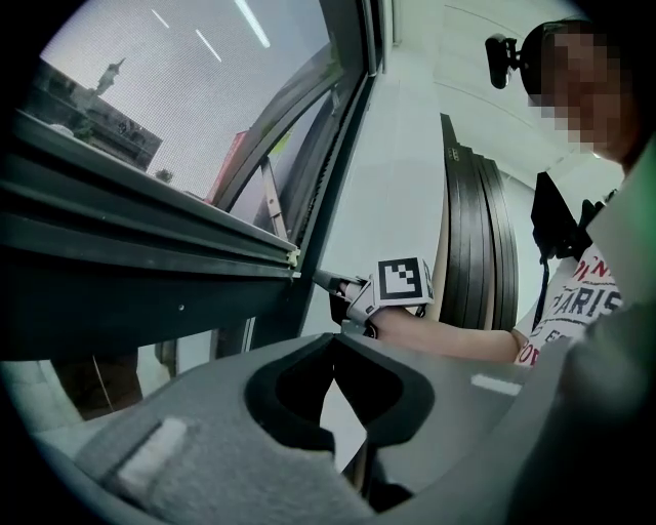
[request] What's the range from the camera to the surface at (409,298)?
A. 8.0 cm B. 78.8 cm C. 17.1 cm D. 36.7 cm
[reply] C
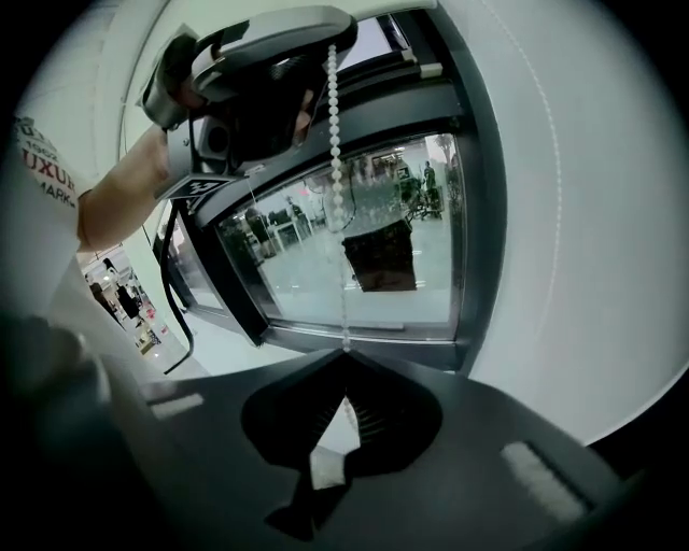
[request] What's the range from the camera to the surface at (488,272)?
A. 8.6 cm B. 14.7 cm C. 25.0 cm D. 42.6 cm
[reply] C
